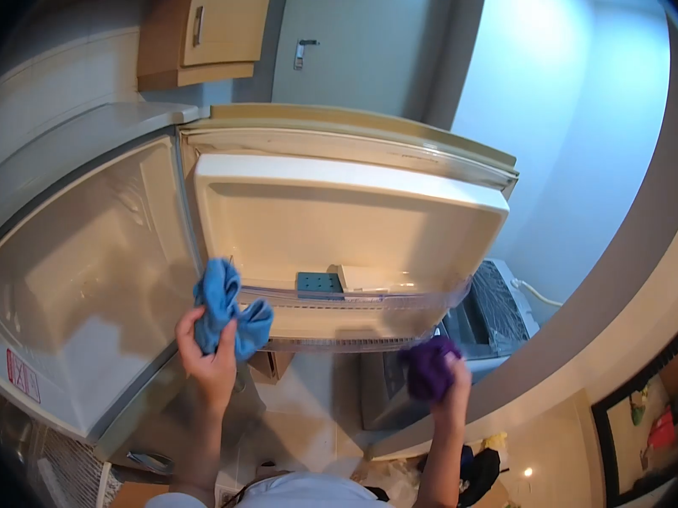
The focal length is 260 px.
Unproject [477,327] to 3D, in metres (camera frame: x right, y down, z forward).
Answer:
(0.444, 0.239, 0.725)

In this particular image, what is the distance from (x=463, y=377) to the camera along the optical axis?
0.32 metres

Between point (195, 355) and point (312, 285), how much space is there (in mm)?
220

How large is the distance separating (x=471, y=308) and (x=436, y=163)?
63.9cm

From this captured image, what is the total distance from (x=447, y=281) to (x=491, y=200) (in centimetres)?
18.4

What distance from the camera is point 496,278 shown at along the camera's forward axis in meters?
0.87

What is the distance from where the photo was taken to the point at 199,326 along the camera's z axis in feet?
0.82

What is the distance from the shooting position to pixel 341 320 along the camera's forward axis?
54.6cm

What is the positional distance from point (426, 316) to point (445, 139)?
39.8 cm

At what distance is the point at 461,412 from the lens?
1.016 feet

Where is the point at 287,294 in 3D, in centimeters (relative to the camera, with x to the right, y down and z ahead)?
(-8.1, 6.4, 40.1)

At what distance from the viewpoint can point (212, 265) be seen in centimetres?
26.5

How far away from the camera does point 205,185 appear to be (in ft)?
0.87

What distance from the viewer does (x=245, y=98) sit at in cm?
98.3

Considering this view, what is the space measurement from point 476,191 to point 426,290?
0.23 metres

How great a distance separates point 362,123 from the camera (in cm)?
30.9

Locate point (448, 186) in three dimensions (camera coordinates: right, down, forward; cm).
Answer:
(15.2, -9.3, 32.9)
